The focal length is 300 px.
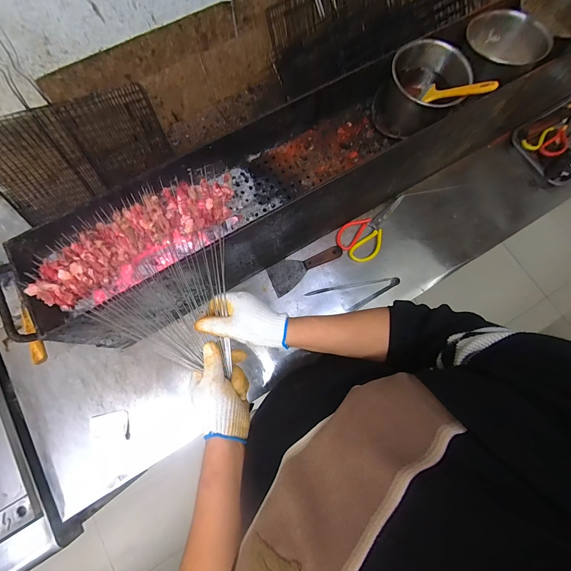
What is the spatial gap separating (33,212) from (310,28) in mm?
871

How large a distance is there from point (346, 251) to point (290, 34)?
0.612 meters

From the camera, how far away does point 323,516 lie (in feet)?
0.795

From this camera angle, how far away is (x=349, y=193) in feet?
2.058

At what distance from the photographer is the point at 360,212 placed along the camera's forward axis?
30.87 inches

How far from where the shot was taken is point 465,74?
1.997ft

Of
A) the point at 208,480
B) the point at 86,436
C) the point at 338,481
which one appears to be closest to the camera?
the point at 338,481

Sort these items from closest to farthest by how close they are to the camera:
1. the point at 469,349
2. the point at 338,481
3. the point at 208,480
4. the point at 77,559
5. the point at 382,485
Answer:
1. the point at 382,485
2. the point at 338,481
3. the point at 469,349
4. the point at 208,480
5. the point at 77,559

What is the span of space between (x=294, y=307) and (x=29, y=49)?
29.76 inches

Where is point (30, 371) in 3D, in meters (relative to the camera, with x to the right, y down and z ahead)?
(-0.600, 0.202, 0.696)

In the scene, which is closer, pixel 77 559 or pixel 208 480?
pixel 208 480

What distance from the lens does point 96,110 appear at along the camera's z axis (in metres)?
0.624

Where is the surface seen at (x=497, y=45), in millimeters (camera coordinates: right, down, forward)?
(500, -565, 696)

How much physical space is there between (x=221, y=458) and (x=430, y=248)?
715 mm

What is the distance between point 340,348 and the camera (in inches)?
17.33

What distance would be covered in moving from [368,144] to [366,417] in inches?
23.70

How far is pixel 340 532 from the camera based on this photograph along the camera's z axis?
221 millimetres

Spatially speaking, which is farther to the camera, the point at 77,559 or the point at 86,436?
the point at 77,559

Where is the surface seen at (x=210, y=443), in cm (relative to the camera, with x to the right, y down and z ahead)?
(-10.2, 21.5, 40.2)

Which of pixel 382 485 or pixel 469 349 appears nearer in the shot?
pixel 382 485

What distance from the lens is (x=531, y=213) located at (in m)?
0.986

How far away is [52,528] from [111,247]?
643mm

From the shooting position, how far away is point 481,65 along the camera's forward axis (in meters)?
0.633
